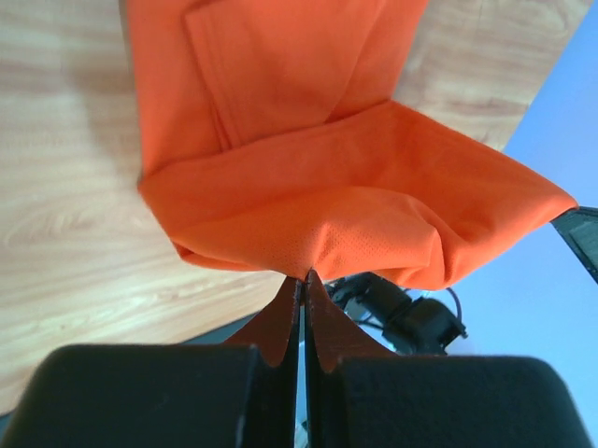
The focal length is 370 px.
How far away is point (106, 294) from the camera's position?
28.0cm

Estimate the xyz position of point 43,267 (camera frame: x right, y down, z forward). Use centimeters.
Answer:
(-17.0, 2.6, 23.4)

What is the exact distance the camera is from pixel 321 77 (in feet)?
0.88

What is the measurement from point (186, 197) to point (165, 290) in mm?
125

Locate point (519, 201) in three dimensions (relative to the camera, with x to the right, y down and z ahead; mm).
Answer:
(129, -15, 218)

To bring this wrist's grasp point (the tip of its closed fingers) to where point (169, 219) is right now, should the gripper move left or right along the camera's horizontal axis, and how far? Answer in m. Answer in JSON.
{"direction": "left", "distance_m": 0.080}

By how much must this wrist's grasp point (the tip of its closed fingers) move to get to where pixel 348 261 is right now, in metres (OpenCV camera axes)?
(0.020, -0.005, 0.017)

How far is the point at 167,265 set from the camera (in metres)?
0.30

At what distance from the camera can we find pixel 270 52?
23.4 centimetres

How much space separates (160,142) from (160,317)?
17.9 centimetres

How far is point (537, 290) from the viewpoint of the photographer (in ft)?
2.31

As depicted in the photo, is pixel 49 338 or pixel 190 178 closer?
pixel 190 178

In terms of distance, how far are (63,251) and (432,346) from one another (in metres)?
0.44

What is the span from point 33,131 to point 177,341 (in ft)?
0.82

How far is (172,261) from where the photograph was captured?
302mm

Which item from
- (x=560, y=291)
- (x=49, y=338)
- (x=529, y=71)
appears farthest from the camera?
(x=560, y=291)

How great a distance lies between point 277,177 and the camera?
0.853 feet

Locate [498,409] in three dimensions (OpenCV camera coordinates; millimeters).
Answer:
(16, 15, 30)

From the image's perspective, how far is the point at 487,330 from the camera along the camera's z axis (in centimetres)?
80.5

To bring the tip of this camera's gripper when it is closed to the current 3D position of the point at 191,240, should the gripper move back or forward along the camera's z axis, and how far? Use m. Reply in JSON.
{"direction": "forward", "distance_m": 0.040}

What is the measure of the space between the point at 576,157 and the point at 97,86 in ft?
2.29

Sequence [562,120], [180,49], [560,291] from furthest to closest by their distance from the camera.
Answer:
[560,291] → [562,120] → [180,49]

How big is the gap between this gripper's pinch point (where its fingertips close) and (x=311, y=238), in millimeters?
17

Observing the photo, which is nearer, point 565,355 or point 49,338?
point 49,338

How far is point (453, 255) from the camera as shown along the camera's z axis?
0.21 m

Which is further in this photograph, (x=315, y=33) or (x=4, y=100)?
(x=315, y=33)

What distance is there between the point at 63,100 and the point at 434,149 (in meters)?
0.24
